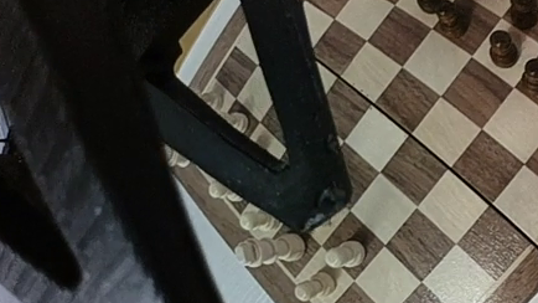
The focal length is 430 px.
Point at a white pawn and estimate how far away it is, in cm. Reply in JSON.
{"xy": [347, 255], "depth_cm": 24.9}
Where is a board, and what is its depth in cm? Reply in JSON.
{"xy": [482, 178], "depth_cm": 22.3}
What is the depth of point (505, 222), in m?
0.22
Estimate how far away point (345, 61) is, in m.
0.27
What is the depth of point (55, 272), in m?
0.04
